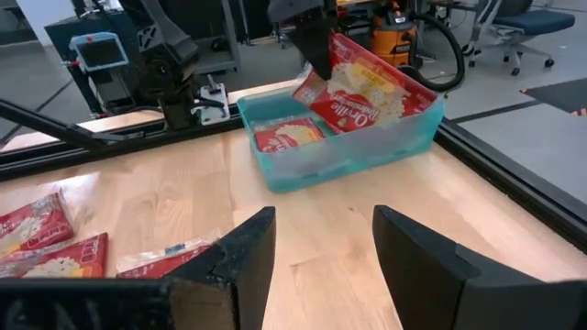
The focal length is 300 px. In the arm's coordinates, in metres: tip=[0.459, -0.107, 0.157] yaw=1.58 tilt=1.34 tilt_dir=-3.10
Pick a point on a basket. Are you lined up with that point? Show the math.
Basket: pixel (341, 146)
Spot straight below the gripper: below the picture
Error right in the picture: about 0.032 m
Error up in the picture: about 0.230 m
Picture right, in the arm's axes = (cos(yaw), sin(yaw)) = (cos(1.58), sin(1.58)) = (-0.009, 1.000)
Picture up, in the arm's axes = (-sin(yaw), cos(yaw)) = (-1.000, -0.009)
Move = error right * picture right + error up * picture up = 0.032 * (-0.009, 1.000) + 0.230 * (-1.000, -0.009) = (-0.230, 0.030) m
New position = tip + move = (0.459, -0.107) + (-0.230, 0.030) = (0.229, -0.077) m
Distance to move = sqrt((-0.230)^2 + 0.030^2) = 0.232 m
Lined up (within 0.02 m)? 0.232 >= 0.02, so no
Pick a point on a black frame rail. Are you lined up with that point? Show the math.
Black frame rail: pixel (514, 174)
Spot straight below the gripper: below the picture
Error right in the picture: about 0.218 m
Error up in the picture: about 0.187 m
Picture right, in the arm's axes = (cos(yaw), sin(yaw)) = (cos(1.58), sin(1.58)) = (-0.009, 1.000)
Picture up, in the arm's axes = (-sin(yaw), cos(yaw)) = (-1.000, -0.009)
Move = error right * picture right + error up * picture up = 0.218 * (-0.009, 1.000) + 0.187 * (-1.000, -0.009) = (-0.189, 0.216) m
New position = tip + move = (0.459, -0.107) + (-0.189, 0.216) = (0.270, 0.109) m
Distance to move = sqrt((-0.189)^2 + 0.216^2) = 0.287 m
Lined up (within 0.02 m)? 0.287 >= 0.02, so no
